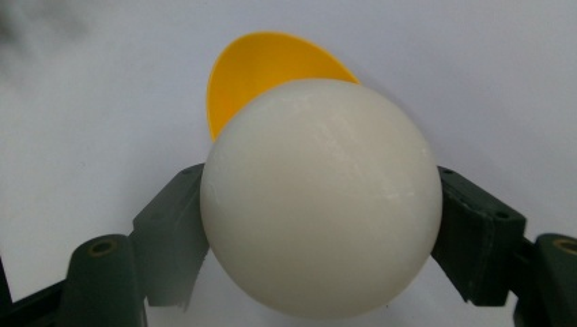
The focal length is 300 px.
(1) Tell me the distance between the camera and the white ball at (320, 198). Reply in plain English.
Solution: Estimated at 67 mm.
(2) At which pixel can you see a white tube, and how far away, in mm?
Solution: This photo doesn't show any white tube.
